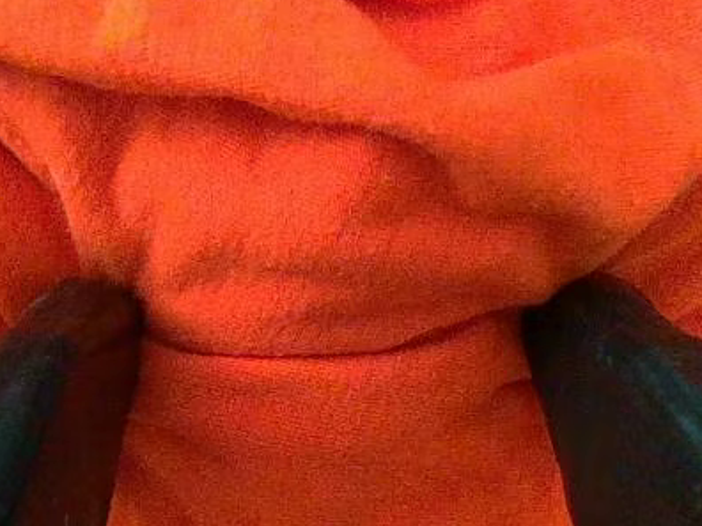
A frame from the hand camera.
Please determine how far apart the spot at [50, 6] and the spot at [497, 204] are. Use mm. 50mm
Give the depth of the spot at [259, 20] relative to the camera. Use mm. 70mm
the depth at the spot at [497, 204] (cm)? 7.6cm
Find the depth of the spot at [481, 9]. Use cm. 7.8cm
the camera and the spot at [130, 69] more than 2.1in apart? yes
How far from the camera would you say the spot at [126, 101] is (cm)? 7.8cm
